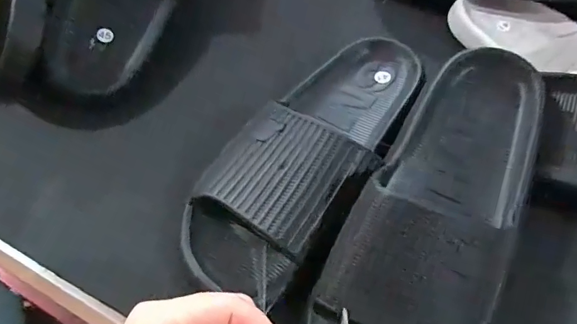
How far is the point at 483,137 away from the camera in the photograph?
1.052ft

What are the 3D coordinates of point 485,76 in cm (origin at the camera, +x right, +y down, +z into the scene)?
(14.5, -6.3, 33.5)

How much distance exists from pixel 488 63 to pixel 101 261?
0.356 meters

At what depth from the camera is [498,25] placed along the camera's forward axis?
42.8 cm

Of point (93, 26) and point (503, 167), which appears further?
point (93, 26)

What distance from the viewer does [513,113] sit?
324mm

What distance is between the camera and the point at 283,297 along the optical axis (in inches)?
11.04

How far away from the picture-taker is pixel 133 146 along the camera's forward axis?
0.393m

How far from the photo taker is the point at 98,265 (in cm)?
38.4

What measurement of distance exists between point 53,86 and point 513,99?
0.355 meters

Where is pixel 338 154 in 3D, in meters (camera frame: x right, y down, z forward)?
(0.032, -0.005, 0.283)

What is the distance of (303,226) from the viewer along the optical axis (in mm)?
279

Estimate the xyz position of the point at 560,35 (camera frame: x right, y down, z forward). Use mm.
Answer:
(251, -118, 425)

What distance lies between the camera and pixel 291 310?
0.280 meters

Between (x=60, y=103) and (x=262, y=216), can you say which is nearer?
(x=262, y=216)

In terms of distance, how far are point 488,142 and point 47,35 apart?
351 mm

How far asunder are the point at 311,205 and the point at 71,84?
0.747ft

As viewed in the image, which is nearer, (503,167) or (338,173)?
(338,173)

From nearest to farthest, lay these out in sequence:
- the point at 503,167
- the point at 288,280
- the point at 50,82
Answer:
the point at 288,280 < the point at 503,167 < the point at 50,82

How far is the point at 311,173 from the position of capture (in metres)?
0.286

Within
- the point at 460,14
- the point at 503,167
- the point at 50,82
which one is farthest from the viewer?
the point at 460,14

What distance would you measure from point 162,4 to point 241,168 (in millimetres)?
190

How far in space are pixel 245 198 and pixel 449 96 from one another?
6.59 inches
